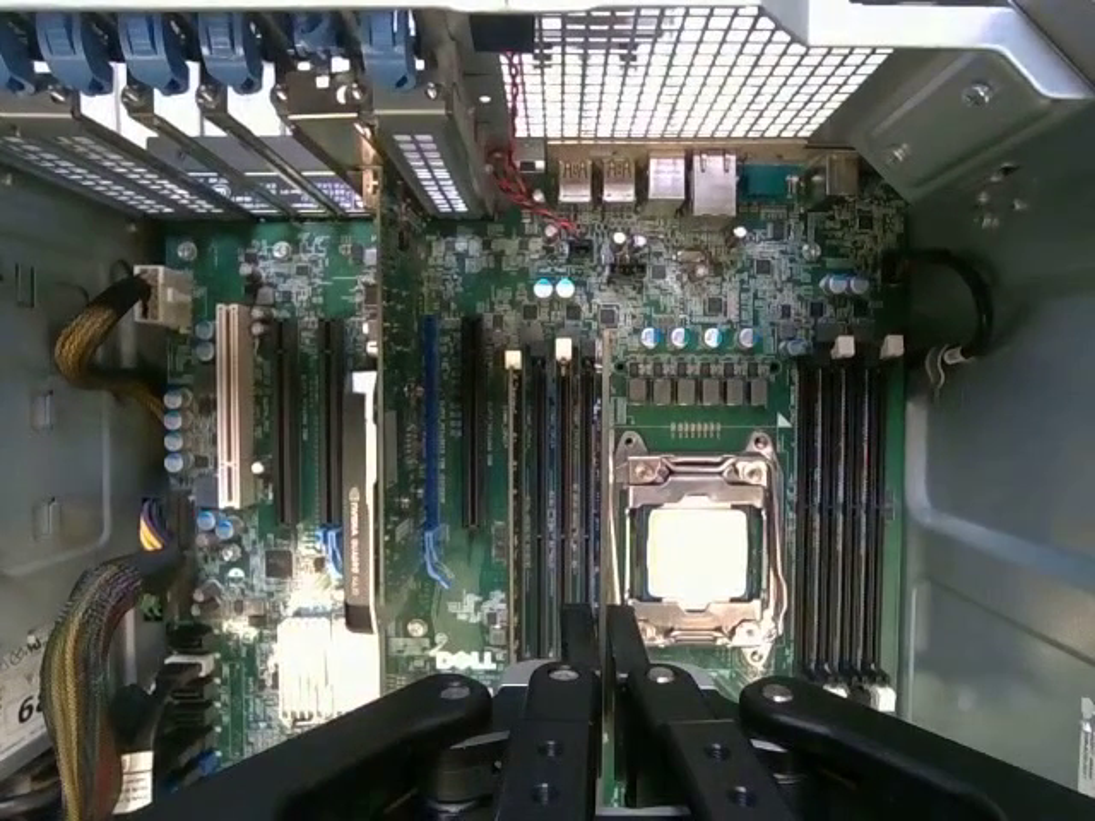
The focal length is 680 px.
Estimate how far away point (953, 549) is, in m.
0.258
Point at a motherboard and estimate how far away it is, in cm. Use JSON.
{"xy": [450, 431], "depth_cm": 29.4}
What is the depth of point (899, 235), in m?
0.289
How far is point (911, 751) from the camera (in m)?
0.084
